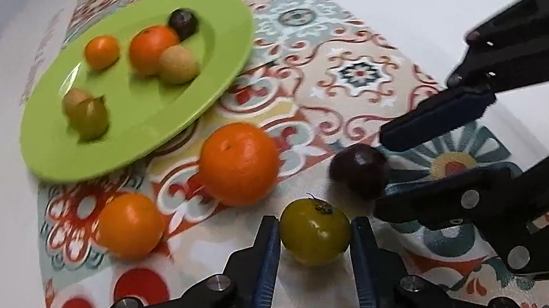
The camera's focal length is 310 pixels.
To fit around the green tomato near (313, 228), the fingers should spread 2.8 cm.
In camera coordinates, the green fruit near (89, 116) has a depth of 16.5 cm.
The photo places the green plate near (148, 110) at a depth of 19.0 cm.
